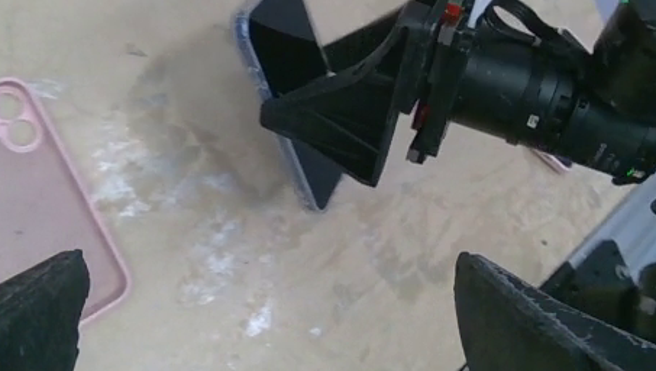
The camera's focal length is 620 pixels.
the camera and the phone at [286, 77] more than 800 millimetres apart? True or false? false
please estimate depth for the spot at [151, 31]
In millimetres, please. I'd estimate 420 millimetres.
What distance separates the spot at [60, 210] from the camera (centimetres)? The spot at [60, 210] sits about 37.2 centimetres away.
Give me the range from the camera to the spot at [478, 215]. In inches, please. 22.7 inches.
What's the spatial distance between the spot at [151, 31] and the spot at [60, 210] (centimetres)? approx 13.7 centimetres
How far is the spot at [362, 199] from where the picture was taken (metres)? About 0.505 metres from the camera.
